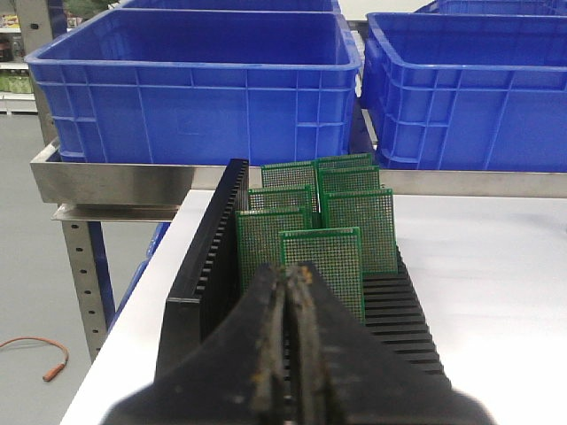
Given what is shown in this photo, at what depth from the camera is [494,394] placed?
0.313 meters

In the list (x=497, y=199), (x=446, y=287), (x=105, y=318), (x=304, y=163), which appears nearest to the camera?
(x=446, y=287)

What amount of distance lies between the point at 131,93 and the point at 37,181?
8.11 inches

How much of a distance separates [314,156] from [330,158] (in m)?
0.142

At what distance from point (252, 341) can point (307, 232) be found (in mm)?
248

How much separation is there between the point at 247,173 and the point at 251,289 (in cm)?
37.1

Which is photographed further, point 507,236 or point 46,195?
point 46,195

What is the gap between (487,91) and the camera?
55.3 cm

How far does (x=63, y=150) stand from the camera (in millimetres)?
619

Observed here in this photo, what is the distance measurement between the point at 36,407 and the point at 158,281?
3.541ft

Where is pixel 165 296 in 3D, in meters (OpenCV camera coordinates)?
(-0.112, 0.097, 0.409)

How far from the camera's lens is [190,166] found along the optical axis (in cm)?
61.6

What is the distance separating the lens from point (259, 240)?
1.221 feet

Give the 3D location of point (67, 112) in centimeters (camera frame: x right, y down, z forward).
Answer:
(-28.8, -10.7, 58.4)

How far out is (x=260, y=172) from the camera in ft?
2.017

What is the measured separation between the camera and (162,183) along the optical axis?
0.630m

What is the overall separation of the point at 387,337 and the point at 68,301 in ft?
5.180

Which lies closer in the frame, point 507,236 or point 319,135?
point 507,236

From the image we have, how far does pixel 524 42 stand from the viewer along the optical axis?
813 mm

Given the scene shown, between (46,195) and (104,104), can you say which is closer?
(104,104)

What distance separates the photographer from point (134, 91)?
56.3 centimetres

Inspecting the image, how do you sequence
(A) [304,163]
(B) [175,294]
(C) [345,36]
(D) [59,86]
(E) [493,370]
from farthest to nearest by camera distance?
(C) [345,36], (D) [59,86], (A) [304,163], (E) [493,370], (B) [175,294]

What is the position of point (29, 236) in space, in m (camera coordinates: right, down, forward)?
(-1.172, 0.202, 2.018)
